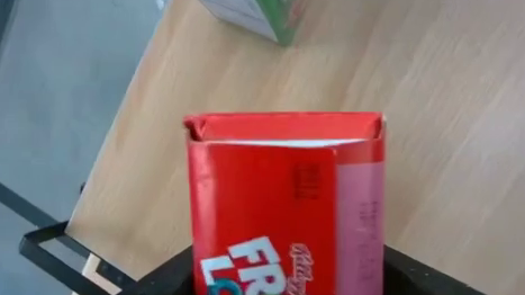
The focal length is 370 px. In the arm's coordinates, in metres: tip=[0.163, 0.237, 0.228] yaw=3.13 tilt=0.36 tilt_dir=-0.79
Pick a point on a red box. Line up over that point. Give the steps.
Red box: pixel (288, 167)
Where the gripper would land: (288, 255)
Offset right in the image ≈ 0.007 m
Offset up in the image ≈ 0.028 m
Image right, in the arm's axes = (cos(yaw), sin(yaw)) = (cos(3.13), sin(3.13)) = (-1.000, 0.012)
Image up, in the arm's axes = (-sin(yaw), cos(yaw)) = (-0.012, -1.000)
Move = offset right × image right + offset up × image up = 0.007 × (-1.000, 0.012) + 0.028 × (-0.012, -1.000) = (-0.007, -0.028) m
Goal = tip + move = (0.163, 0.237) + (-0.007, -0.028) = (0.156, 0.209) m
Length of the move = √((-0.007)² + (-0.028)²) = 0.029 m
Lined up before moving (within 0.02 m)? 0.029 ≥ 0.02, so no
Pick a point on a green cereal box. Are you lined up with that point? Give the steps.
Green cereal box: pixel (263, 8)
Where the gripper would land: (288, 255)
Offset right in the image ≈ -0.013 m
Offset up in the image ≈ 0.082 m
Image right, in the arm's axes = (cos(yaw), sin(yaw)) = (cos(3.13), sin(3.13)) = (-1.000, 0.012)
Image up, in the arm's axes = (-sin(yaw), cos(yaw)) = (-0.012, -1.000)
Move = offset right × image right + offset up × image up = -0.013 × (-1.000, 0.012) + 0.082 × (-0.012, -1.000) = (0.012, -0.082) m
Goal = tip + move = (0.163, 0.237) + (0.012, -0.082) = (0.175, 0.155) m
Length of the move = √(0.012² + (-0.082)²) = 0.083 m
Lined up (within 0.02 m)? 0.083 ≥ 0.02, so no
